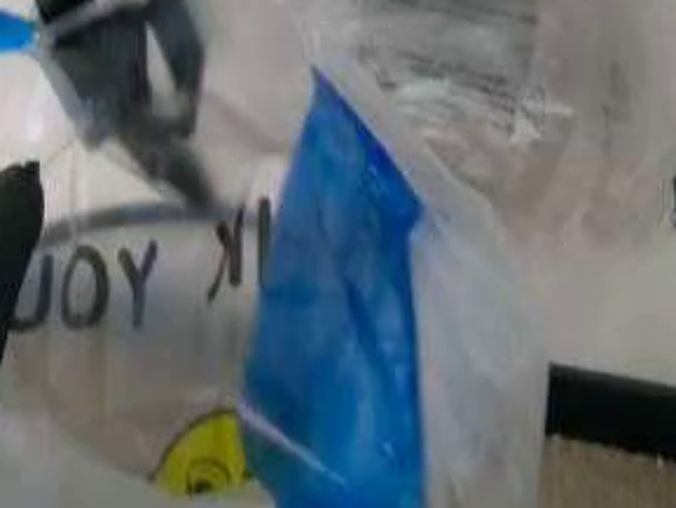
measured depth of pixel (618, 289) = 597 millimetres
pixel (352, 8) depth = 519 millimetres
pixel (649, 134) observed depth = 417 millimetres
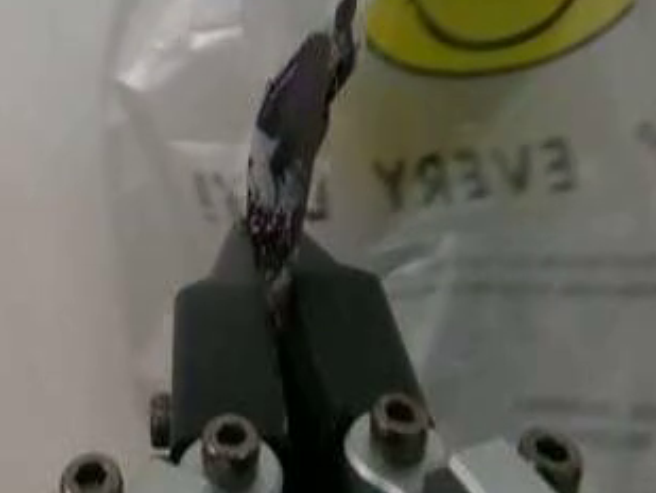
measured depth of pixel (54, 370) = 593 millimetres
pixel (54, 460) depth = 616 millimetres
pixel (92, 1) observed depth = 493 millimetres
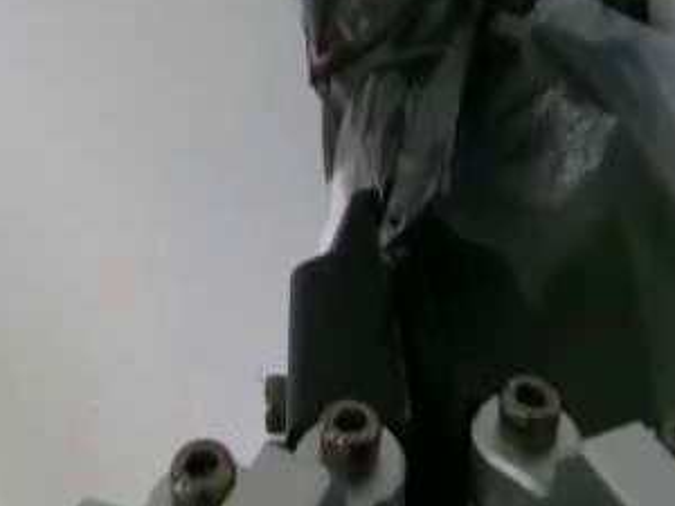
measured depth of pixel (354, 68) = 135 millimetres
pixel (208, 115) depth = 211 millimetres
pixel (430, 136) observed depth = 127 millimetres
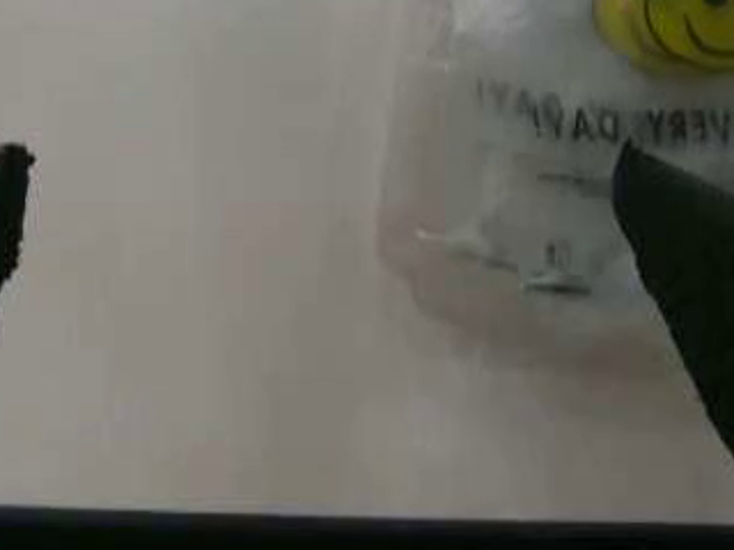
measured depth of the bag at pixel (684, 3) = 439 millimetres
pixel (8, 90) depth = 475 millimetres
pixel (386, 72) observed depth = 490 millimetres
